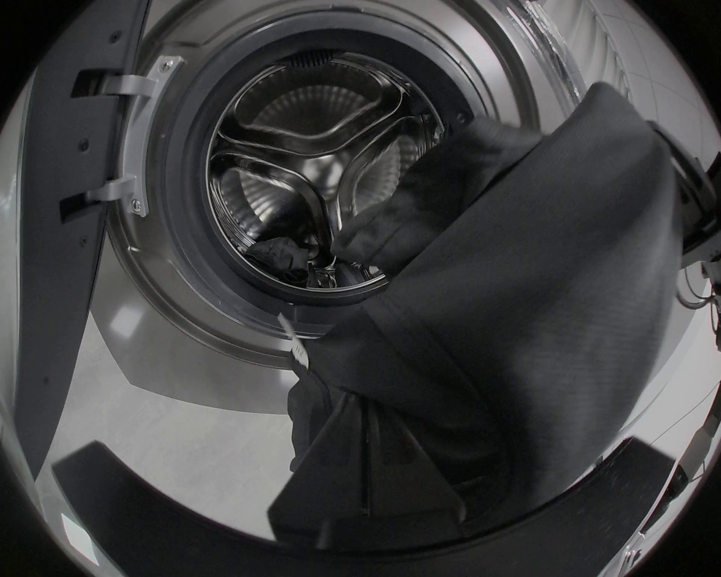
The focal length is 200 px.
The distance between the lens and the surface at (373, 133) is 13.6 in.
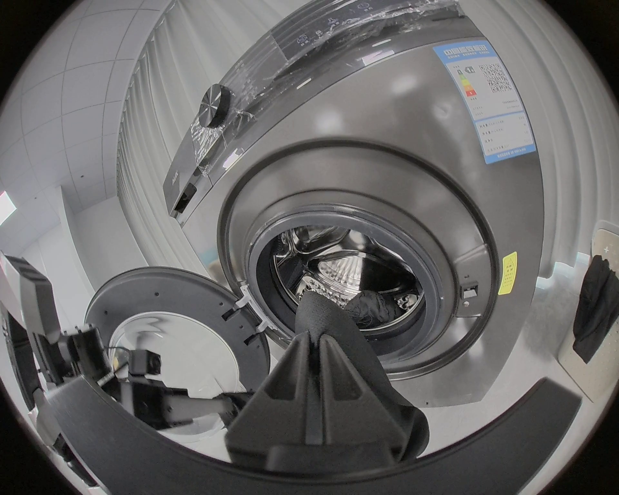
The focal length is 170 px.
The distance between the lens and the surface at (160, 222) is 52.6 in.
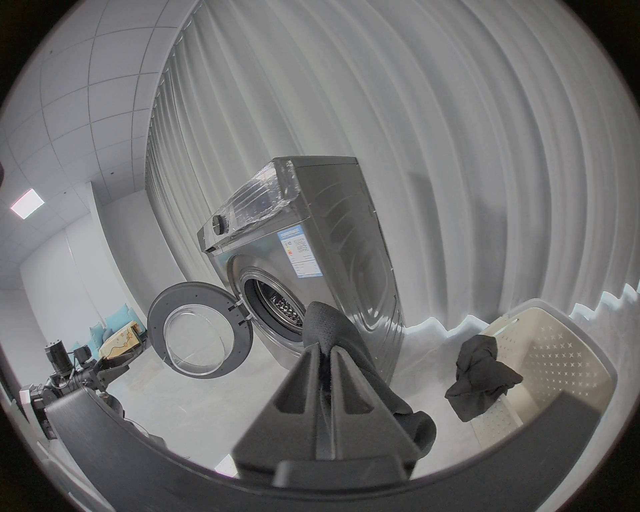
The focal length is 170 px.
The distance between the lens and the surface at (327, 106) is 22.9 in.
